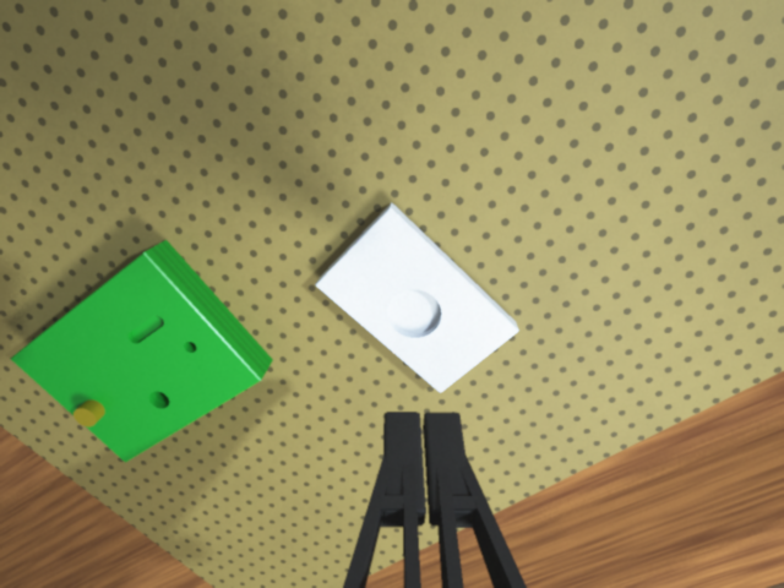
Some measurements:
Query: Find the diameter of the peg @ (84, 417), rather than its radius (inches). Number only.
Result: 0.4
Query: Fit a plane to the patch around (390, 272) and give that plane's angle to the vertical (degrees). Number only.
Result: 90
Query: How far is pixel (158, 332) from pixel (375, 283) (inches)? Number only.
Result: 3.6
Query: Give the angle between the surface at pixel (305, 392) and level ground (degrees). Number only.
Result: 0
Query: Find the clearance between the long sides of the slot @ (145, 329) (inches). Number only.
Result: 0.2
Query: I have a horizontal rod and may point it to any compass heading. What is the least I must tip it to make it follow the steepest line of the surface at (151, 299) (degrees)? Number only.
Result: 0
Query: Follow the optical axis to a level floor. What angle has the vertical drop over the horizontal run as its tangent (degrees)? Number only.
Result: 66
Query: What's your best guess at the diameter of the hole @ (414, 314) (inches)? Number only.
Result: 0.9
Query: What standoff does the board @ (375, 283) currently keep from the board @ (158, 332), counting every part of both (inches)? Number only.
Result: 1.7
